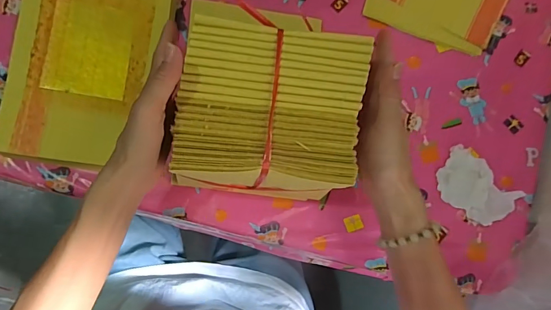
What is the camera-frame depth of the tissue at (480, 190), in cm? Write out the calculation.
Edges: (447, 158), (512, 212)
Real size across the line of sight ≈ 10.3 cm
Size in the image = √((512 − 447)² + (212 − 158)²) = 85 px
Focal length ≈ 380 px
Distance = focal length × real size / size in the image = 380 × 10.3 / 85 = 46.0 cm
